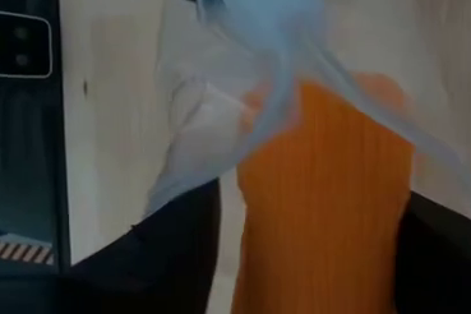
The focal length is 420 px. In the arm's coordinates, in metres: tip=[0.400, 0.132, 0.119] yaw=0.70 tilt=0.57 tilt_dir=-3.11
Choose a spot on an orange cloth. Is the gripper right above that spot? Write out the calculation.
Orange cloth: pixel (319, 194)
Going straight down, the gripper lands at: (296, 189)
Gap right in the picture ≈ 0.013 m
Gap up in the picture ≈ 0.003 m
Picture right, in the arm's axes = (cos(yaw), sin(yaw)) = (cos(0.70), sin(0.70)) = (0.765, 0.644)
Picture up, in the arm's axes = (-sin(yaw), cos(yaw)) = (-0.644, 0.765)
Move = gap right × picture right + gap up × picture up = 0.013 × (0.765, 0.644) + 0.003 × (-0.644, 0.765) = (0.008, 0.011) m
Goal = tip + move = (0.400, 0.132) + (0.008, 0.011) = (0.408, 0.143) m
Length of the move = √(0.008² + 0.011²) = 0.014 m
Lined up (within 0.02 m)? 0.014 < 0.02, so yes
